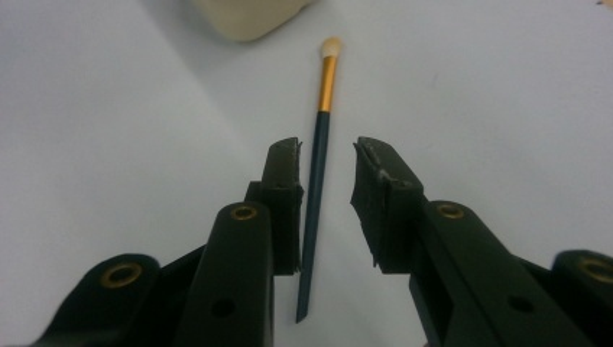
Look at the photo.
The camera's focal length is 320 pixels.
> How long would a straight line from the spot at pixel (379, 48) to the spot at pixel (451, 239) be?
1: 34.9 cm 2: 15.9 cm
2: 15.9 cm
> Find the depth of the spot at pixel (86, 328).
1: 0.5 cm 2: 1.1 cm 3: 2.3 cm 4: 5.0 cm
4: 5.0 cm
> Compare the depth of the spot at pixel (451, 239) and the spot at pixel (599, 174); which is closer to the camera?
1: the spot at pixel (599, 174) 2: the spot at pixel (451, 239)
2: the spot at pixel (451, 239)
> Any idea how far the spot at pixel (599, 174) is from the spot at pixel (433, 44)?
1: 11.8 cm 2: 7.5 cm
1: 11.8 cm
> how far apart the spot at pixel (86, 328) and the spot at pixel (201, 62)
1: 16.9 cm 2: 9.6 cm
1: 16.9 cm
> camera to the spot at pixel (379, 48) distance pls
1: 46.5 cm 2: 19.2 cm 3: 29.9 cm
2: 19.2 cm
> What depth does the camera see the spot at pixel (433, 44) at?
1: 41.3 cm 2: 28.3 cm 3: 19.3 cm
3: 19.3 cm
